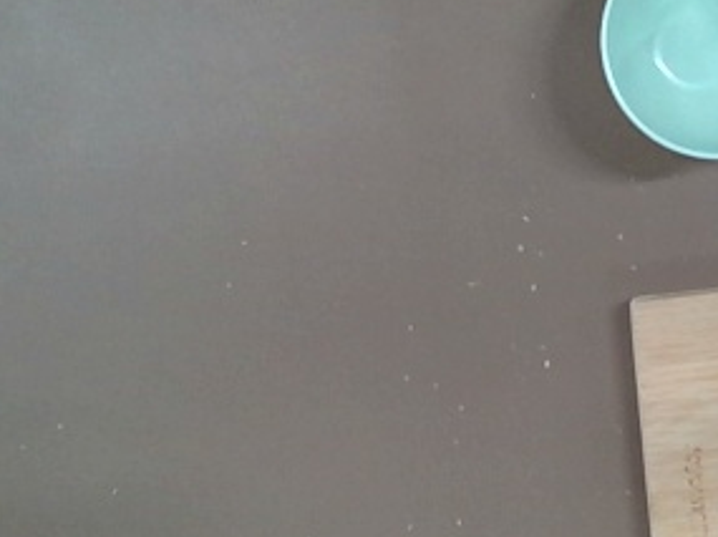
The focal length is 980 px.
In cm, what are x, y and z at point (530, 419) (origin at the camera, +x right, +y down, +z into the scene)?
(10.0, 8.8, 56.2)

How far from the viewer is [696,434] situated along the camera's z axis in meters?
0.532

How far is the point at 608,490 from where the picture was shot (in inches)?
22.07

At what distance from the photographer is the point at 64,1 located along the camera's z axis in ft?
1.869

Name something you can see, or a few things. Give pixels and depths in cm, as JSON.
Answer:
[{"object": "worktop", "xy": [306, 142], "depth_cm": 56.0}]

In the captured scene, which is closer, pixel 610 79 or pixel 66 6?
pixel 610 79

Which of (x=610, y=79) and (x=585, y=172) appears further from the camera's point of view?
(x=585, y=172)

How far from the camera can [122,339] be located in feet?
1.946

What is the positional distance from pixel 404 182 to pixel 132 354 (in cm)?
19.0

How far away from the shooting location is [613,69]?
490 millimetres

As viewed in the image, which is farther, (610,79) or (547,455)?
(547,455)

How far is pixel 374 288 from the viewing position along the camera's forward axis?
0.566 meters

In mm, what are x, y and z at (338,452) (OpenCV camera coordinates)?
(-10, 108, 583)

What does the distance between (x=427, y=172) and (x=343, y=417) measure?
15.1cm

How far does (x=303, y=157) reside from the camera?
561 mm

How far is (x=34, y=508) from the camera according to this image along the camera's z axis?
0.617 m

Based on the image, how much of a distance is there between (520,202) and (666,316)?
103mm

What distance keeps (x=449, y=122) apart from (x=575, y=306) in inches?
4.99
